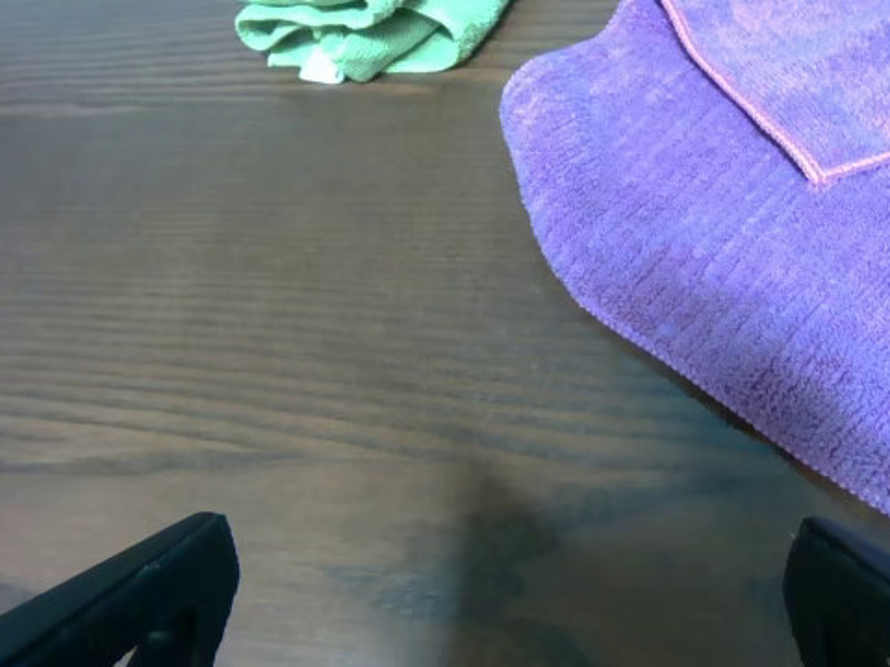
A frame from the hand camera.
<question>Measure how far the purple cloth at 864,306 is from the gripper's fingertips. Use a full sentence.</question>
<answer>From the fingertips, the distance to the purple cloth at 864,306 comes to 16 cm.</answer>
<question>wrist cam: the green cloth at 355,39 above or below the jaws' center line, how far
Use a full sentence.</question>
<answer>The up/down offset of the green cloth at 355,39 from the tool axis, in the gripper's own frame, is 7 cm up.</answer>
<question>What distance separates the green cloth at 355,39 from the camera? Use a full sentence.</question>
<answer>The green cloth at 355,39 lies at roughly 28 cm from the camera.</answer>
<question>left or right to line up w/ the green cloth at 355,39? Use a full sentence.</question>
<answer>Relative to the end effector, the green cloth at 355,39 falls on the left.</answer>
